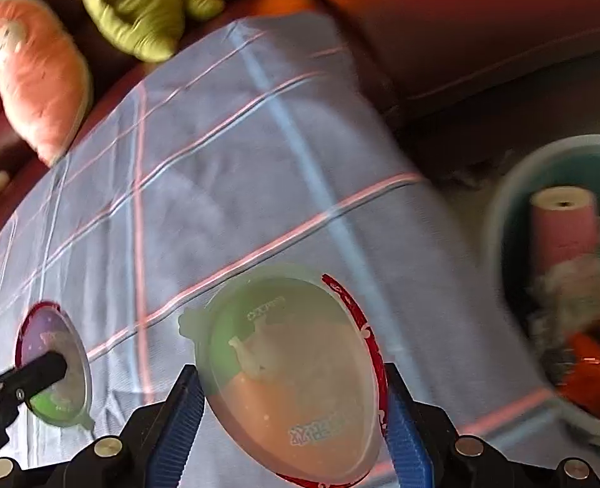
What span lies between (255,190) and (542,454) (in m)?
0.242

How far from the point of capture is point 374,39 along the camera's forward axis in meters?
0.467

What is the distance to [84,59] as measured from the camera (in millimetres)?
802

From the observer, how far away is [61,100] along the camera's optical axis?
2.482 feet

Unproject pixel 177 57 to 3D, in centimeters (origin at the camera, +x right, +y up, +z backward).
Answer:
(-17.8, 28.0, -50.2)

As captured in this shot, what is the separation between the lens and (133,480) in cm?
6.0

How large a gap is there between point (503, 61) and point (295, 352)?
515 millimetres

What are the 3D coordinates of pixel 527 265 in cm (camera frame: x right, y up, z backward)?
(19.1, -1.5, -28.3)

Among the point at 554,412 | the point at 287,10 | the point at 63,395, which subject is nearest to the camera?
the point at 554,412

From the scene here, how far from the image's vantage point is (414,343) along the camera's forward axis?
172 millimetres

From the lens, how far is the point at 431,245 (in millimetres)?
195

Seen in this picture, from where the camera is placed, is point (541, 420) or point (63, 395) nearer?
point (541, 420)

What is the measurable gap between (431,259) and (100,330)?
0.263 meters

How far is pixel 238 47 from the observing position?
0.430 m

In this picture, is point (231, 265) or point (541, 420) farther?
point (231, 265)

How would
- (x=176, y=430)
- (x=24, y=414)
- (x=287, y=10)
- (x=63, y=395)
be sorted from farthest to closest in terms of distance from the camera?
(x=287, y=10) > (x=24, y=414) > (x=63, y=395) > (x=176, y=430)

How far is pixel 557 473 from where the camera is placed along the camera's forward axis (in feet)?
0.182

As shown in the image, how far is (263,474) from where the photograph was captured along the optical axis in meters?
0.170

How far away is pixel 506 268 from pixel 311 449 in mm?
227

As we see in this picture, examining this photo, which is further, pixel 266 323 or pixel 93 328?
pixel 93 328

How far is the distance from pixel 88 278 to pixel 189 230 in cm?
13.4

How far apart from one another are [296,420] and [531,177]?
0.834 feet

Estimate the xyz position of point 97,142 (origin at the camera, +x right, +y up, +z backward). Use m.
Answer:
(-0.298, 0.157, -0.503)
